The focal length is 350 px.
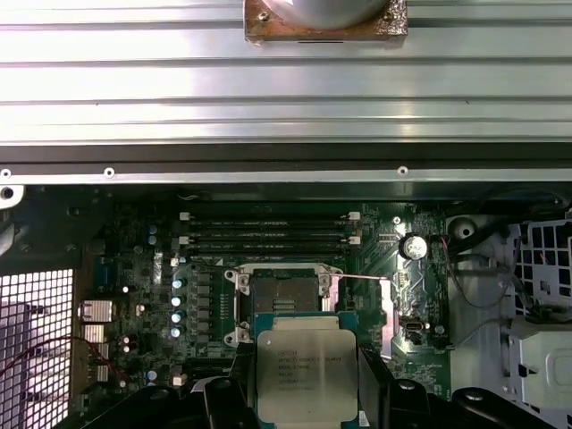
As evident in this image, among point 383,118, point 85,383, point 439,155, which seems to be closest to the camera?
point 439,155

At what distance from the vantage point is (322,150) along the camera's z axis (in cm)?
16.4

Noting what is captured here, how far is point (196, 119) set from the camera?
1.107 ft

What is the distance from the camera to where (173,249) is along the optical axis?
308 mm

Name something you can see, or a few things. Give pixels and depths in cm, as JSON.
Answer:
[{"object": "chip", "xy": [306, 366], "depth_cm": 14.9}]

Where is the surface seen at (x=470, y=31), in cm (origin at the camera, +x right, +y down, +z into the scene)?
(18.1, -18.4, 34.3)

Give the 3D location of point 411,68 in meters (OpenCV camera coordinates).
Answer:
(0.122, -0.147, 0.342)

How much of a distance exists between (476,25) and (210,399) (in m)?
0.402

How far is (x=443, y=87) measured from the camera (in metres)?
0.340

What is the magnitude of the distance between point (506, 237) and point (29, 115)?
1.527ft

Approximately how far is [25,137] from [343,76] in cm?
31.1

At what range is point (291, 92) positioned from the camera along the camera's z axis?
340 mm

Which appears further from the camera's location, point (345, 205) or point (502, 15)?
point (502, 15)

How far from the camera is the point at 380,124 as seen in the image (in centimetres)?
33.7

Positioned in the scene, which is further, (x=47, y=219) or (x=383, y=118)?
(x=383, y=118)

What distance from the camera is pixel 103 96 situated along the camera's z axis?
1.113 feet

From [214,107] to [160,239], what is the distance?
0.135 m

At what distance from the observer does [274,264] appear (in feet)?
1.010
